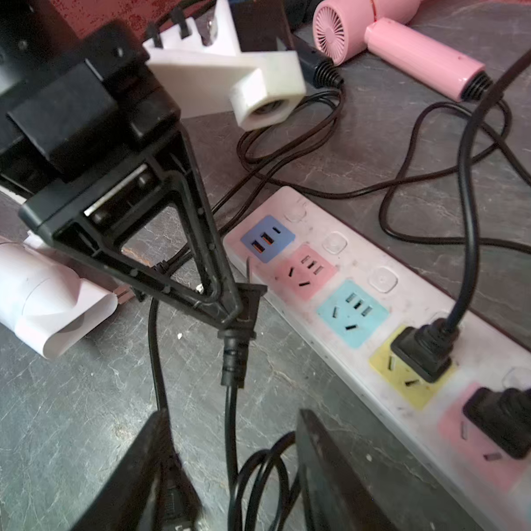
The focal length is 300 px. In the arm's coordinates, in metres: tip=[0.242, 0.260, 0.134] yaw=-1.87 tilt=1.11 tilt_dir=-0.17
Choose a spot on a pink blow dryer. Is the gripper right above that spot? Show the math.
Pink blow dryer: pixel (352, 25)
Going straight down, the gripper lands at: (280, 459)
Gap right in the picture: about 0.122 m
Gap up in the picture: about 0.384 m
Picture right, in the arm's axes = (cos(yaw), sin(yaw)) = (cos(-1.87), sin(-1.87)) = (-0.295, -0.956)
Picture up, in the arm's axes = (-sin(yaw), cos(yaw)) = (0.956, -0.295)
Move = gap right * picture right + gap up * picture up = 0.122 * (-0.295, -0.956) + 0.384 * (0.956, -0.295) = (0.331, -0.230) m
Goal = tip + move = (0.242, 0.260) + (0.331, -0.230) = (0.573, 0.030) m
Length of the move = sqrt(0.331^2 + (-0.230)^2) = 0.403 m
Lined up (within 0.02 m)? 0.403 >= 0.02, so no
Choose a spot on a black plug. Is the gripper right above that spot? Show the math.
Black plug: pixel (422, 347)
Going straight down, the gripper lands at: (280, 459)
Gap right in the picture: about 0.083 m
Gap up in the picture: about 0.041 m
Picture right, in the arm's axes = (cos(yaw), sin(yaw)) = (cos(-1.87), sin(-1.87)) = (-0.295, -0.956)
Picture up, in the arm's axes = (-sin(yaw), cos(yaw)) = (0.956, -0.295)
Move = gap right * picture right + gap up * picture up = 0.083 * (-0.295, -0.956) + 0.041 * (0.956, -0.295) = (0.015, -0.091) m
Goal = tip + move = (0.242, 0.260) + (0.015, -0.091) = (0.257, 0.169) m
Length of the move = sqrt(0.015^2 + (-0.091)^2) = 0.092 m
Lined up (within 0.02 m)? 0.092 >= 0.02, so no
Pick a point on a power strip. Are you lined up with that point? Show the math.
Power strip: pixel (343, 292)
Going straight down, the gripper lands at: (280, 459)
Gap right in the picture: about 0.053 m
Gap up in the picture: about 0.089 m
Picture right, in the arm's axes = (cos(yaw), sin(yaw)) = (cos(-1.87), sin(-1.87)) = (-0.295, -0.956)
Picture up, in the arm's axes = (-sin(yaw), cos(yaw)) = (0.956, -0.295)
Move = gap right * picture right + gap up * picture up = 0.053 * (-0.295, -0.956) + 0.089 * (0.956, -0.295) = (0.069, -0.077) m
Goal = tip + move = (0.242, 0.260) + (0.069, -0.077) = (0.311, 0.183) m
Length of the move = sqrt(0.069^2 + (-0.077)^2) = 0.103 m
Lined up (within 0.02 m)? 0.103 >= 0.02, so no
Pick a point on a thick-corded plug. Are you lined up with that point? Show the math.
Thick-corded plug: pixel (511, 413)
Going straight down, the gripper lands at: (280, 459)
Gap right in the picture: about 0.108 m
Gap up in the picture: about 0.011 m
Picture right, in the arm's axes = (cos(yaw), sin(yaw)) = (cos(-1.87), sin(-1.87)) = (-0.295, -0.956)
Picture up, in the arm's axes = (-sin(yaw), cos(yaw)) = (0.956, -0.295)
Move = gap right * picture right + gap up * picture up = 0.108 * (-0.295, -0.956) + 0.011 * (0.956, -0.295) = (-0.021, -0.106) m
Goal = tip + move = (0.242, 0.260) + (-0.021, -0.106) = (0.221, 0.154) m
Length of the move = sqrt((-0.021)^2 + (-0.106)^2) = 0.108 m
Lined up (within 0.02 m)? 0.108 >= 0.02, so no
